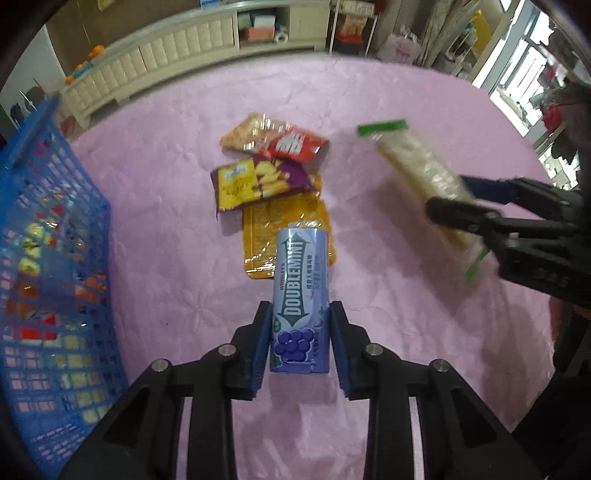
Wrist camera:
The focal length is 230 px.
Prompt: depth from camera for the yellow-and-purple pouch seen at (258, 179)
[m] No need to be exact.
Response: The camera is 0.16 meters from the yellow-and-purple pouch seen at (258, 179).

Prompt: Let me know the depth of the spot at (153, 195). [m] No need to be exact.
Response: Approximately 0.17 meters.

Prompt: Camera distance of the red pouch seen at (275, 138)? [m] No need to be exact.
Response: The camera is 0.18 meters from the red pouch seen at (275, 138).

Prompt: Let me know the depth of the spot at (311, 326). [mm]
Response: The depth is 104 millimeters.

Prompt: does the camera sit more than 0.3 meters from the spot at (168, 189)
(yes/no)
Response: no

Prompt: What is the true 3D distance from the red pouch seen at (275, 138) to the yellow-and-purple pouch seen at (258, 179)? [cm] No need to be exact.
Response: I get 5 centimeters.

